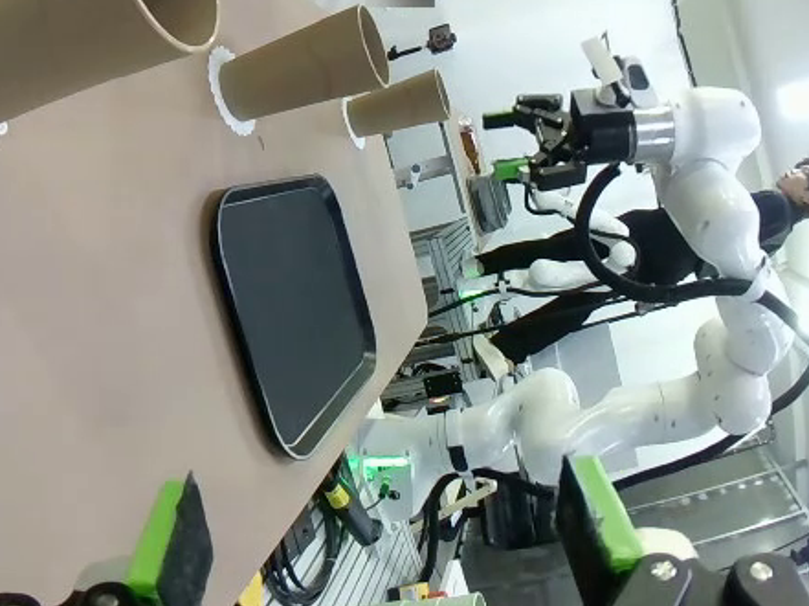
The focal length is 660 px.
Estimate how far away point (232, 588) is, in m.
0.450
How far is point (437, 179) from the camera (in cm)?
266.4
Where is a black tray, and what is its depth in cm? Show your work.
Position in the image: (287, 270)
Edge pixels: (262, 184), (331, 426)
Size in the image = sqrt((331 - 262)**2 + (426 - 184)**2) = 252 px
Actual size ~ 26.2 cm
Depth = focal length * actual size / size in the image = 660 * 26.2 / 252 = 68.6 cm
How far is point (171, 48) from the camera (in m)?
0.252
